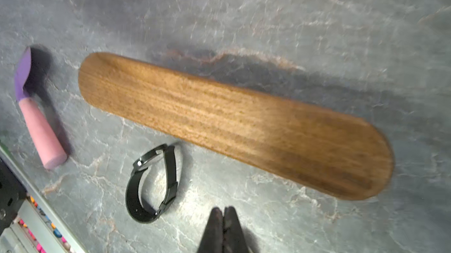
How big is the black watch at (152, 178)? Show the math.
Physical span: about 8.0 cm
Edges: (147, 222), (156, 147)
Apparent span = sqrt((156 - 147)^2 + (222 - 147)^2) = 76 px
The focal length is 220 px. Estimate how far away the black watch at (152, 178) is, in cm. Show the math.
Distance = focal length * physical span / apparent span = 220 * 8.0 / 76 = 23.2 cm
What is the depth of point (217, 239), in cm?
7.9
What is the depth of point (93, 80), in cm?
19.9
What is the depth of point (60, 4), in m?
0.363
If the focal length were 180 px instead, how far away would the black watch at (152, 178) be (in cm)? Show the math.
Distance = focal length * physical span / apparent span = 180 * 8.0 / 76 = 18.9 cm
